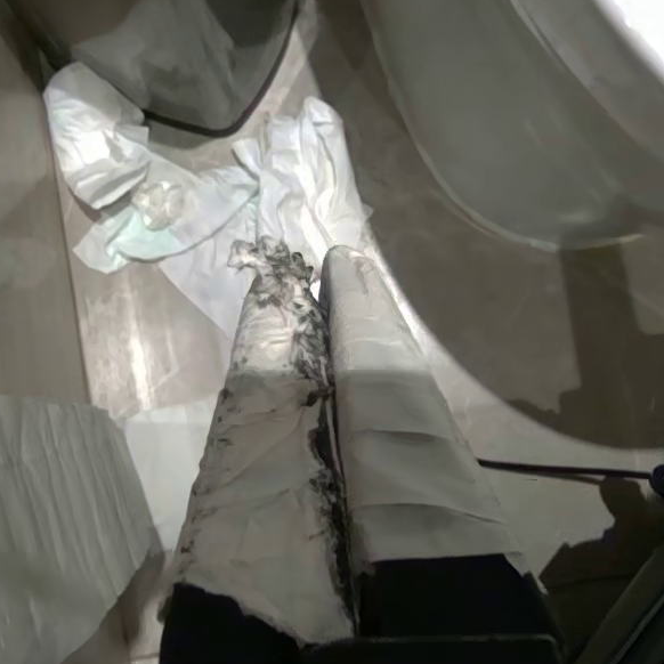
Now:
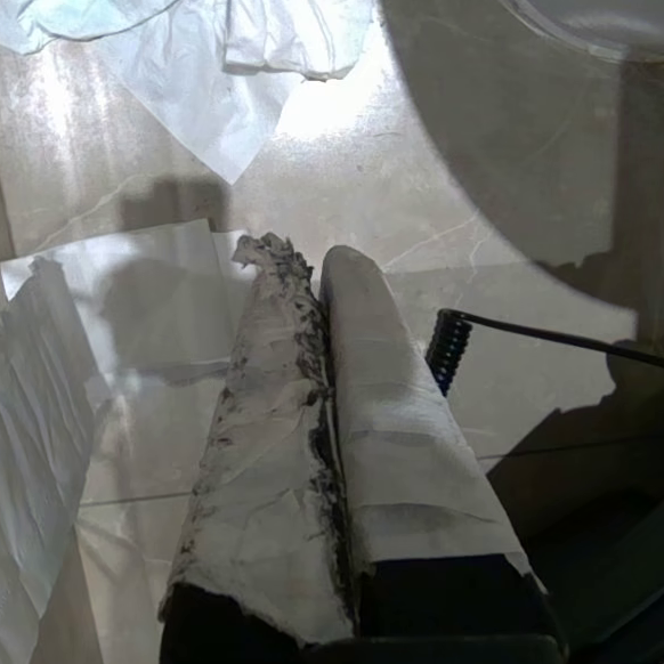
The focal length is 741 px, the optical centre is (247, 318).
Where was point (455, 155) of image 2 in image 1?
[440, 328]
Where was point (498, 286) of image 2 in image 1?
[491, 432]
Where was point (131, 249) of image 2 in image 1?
[186, 417]
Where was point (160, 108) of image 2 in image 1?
[207, 306]
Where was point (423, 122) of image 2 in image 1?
[411, 305]
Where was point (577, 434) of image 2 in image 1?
[591, 568]
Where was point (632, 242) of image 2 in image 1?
[599, 389]
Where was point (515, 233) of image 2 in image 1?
[498, 387]
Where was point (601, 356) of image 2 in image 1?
[595, 490]
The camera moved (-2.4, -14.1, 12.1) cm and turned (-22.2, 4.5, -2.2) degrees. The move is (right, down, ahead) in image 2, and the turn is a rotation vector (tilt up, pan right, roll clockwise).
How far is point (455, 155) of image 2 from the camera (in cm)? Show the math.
In image 1: (440, 328)
Lens distortion: small
With the camera's turn undone = (440, 328) rotated by (22.2, -4.5, 2.2) degrees = (395, 37)
Shift in y = 37 - 155 = -118 px
Pixels from centre = 37 - 318 = -281 px
Depth = (focal length * move down - pixels from centre * move ahead) / shift = (741 * (-14.1) - (-281) * 12.1) / (-118) = (-10448.1 - (-3400.1)) / (-118) = -7048 / (-118) = 59.7 cm
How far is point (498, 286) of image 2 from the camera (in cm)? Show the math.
In image 1: (491, 432)
Lens distortion: small
With the camera's turn undone = (491, 432) rotated by (22.2, -4.5, 2.2) degrees = (431, 150)
Shift in y = 150 - 286 = -136 px
Pixels from centre = 150 - 318 = -168 px
Depth = (focal length * move down - pixels from centre * move ahead) / shift = (741 * (-14.1) - (-168) * 12.1) / (-136) = (-10448.1 - (-2032.8)) / (-136) = -8415.3 / (-136) = 61.9 cm
